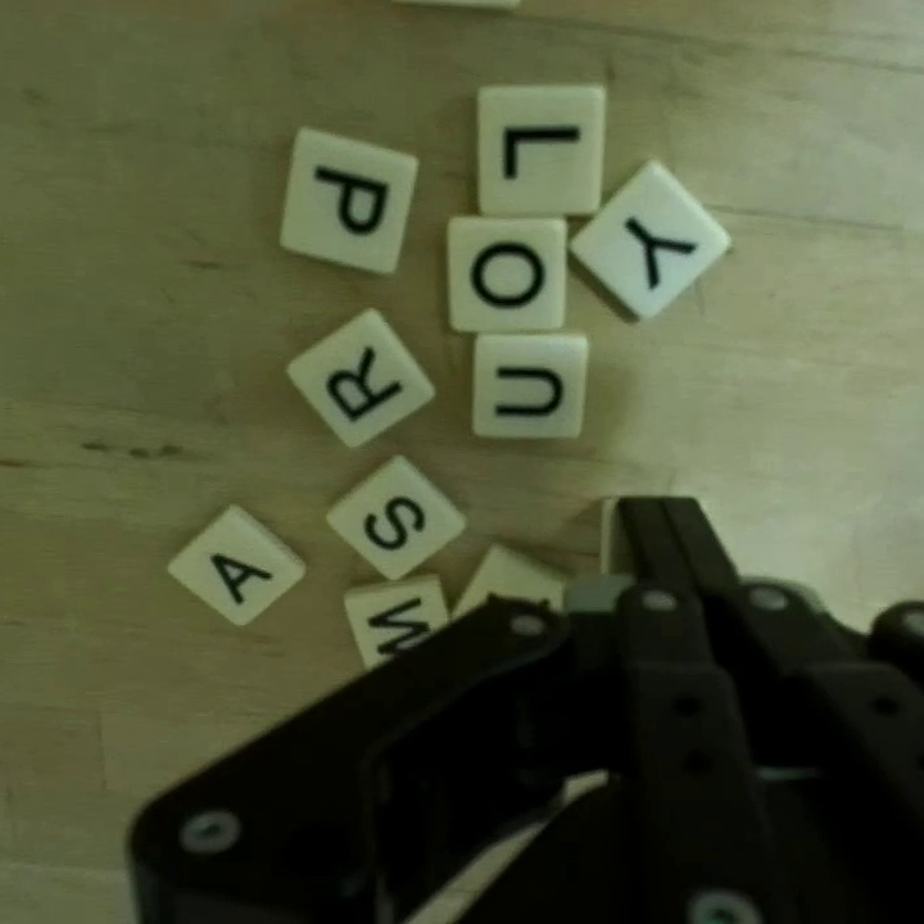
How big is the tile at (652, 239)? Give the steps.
Real size ≈ 1.9 cm
Opposite edges: (604, 286), (695, 199)
Size in pixels = sqrt((695 - 604)^2 + (286 - 199)^2) = 126 px
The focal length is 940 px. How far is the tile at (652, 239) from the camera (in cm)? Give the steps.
Distance from the camera = focal length * real size / size in pixels = 940 * 1.9 / 126 = 14.2 cm
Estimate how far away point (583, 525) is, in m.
0.17
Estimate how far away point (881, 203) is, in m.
0.15
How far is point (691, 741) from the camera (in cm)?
9.1
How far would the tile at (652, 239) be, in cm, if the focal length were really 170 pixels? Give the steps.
Distance from the camera = focal length * real size / size in pixels = 170 * 1.9 / 126 = 2.6 cm
